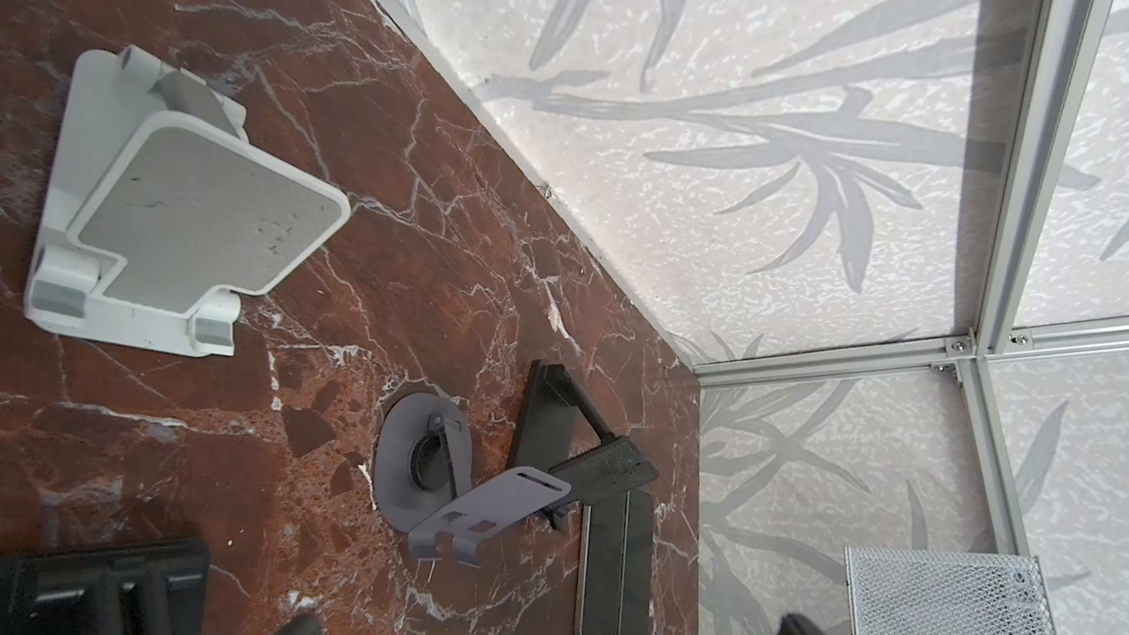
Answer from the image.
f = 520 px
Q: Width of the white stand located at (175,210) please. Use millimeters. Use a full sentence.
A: The white stand located at (175,210) is roughly 103 mm across.
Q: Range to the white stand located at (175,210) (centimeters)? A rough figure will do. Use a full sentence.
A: Along the camera's viewing axis, the white stand located at (175,210) is 17 cm out.
